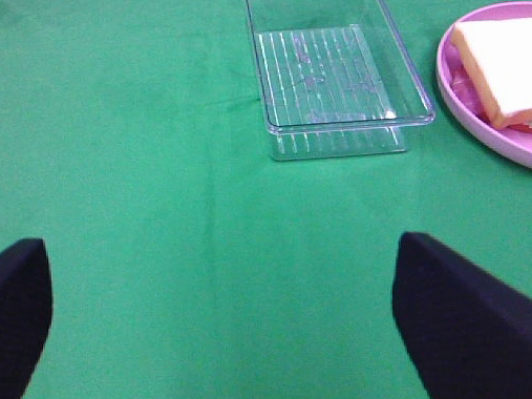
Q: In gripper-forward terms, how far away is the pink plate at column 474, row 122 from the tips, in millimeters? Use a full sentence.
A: The axial distance from the jaws to the pink plate at column 474, row 122 is 305 mm.
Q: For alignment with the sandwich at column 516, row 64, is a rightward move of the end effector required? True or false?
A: True.
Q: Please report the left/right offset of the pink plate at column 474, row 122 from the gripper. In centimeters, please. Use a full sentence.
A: The arm's lateral step to align the jaws with the pink plate at column 474, row 122 is 21.6 cm to the right.
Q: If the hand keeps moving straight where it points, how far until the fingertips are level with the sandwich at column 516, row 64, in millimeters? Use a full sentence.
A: Depth-wise, along the approach, the sandwich at column 516, row 64 lies in front of the fingers by 339 mm.
